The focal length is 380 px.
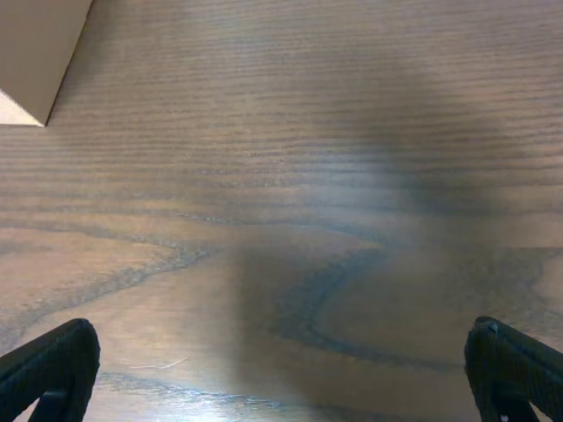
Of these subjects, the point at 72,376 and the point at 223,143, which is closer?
the point at 72,376

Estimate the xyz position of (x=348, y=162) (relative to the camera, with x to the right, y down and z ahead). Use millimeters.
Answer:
(35, -25, 197)

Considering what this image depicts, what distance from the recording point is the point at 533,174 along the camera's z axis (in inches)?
7.33

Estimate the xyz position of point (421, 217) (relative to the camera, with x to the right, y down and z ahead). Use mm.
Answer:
(67, 3, 183)

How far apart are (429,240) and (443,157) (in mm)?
46

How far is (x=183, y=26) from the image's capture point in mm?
242

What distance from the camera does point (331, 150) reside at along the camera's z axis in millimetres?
201

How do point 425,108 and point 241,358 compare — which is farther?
point 425,108

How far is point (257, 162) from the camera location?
0.202 metres

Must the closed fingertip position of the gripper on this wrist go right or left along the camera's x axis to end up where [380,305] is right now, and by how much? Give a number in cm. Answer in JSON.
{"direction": "right", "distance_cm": 4.5}

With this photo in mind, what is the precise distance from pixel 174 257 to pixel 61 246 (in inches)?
2.41

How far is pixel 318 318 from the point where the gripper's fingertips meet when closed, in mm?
79

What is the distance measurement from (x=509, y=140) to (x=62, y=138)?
24.5 centimetres

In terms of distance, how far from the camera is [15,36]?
0.196 m

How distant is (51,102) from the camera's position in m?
0.225

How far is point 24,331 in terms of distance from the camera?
180mm

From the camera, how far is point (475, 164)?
19.1 centimetres

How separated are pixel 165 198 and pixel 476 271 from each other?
0.508ft

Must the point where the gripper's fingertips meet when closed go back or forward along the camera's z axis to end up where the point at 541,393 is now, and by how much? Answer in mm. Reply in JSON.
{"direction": "back", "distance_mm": 27}

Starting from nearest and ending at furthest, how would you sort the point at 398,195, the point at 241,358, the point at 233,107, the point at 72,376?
1. the point at 72,376
2. the point at 241,358
3. the point at 398,195
4. the point at 233,107

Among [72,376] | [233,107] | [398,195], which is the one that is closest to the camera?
[72,376]

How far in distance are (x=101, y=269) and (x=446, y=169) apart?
0.179 meters

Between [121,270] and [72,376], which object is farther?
[121,270]

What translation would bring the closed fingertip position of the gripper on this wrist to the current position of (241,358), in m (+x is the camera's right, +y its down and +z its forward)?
(-0.017, 0.030, 0.073)

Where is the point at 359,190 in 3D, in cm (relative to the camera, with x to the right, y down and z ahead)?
(3.9, -1.0, 19.1)

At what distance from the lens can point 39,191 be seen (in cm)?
20.7

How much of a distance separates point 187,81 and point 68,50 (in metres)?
0.082
